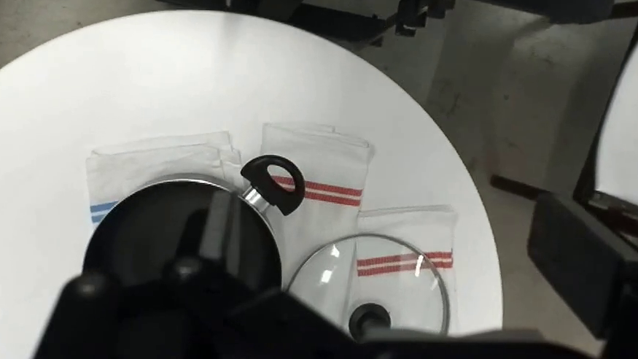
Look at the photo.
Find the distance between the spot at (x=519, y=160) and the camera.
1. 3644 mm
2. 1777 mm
2
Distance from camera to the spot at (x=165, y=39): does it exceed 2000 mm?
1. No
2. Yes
1
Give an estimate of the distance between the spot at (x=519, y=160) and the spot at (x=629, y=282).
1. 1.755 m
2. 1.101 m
1
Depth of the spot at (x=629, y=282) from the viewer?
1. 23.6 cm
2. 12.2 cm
2
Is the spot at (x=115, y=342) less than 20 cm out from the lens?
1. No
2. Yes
2
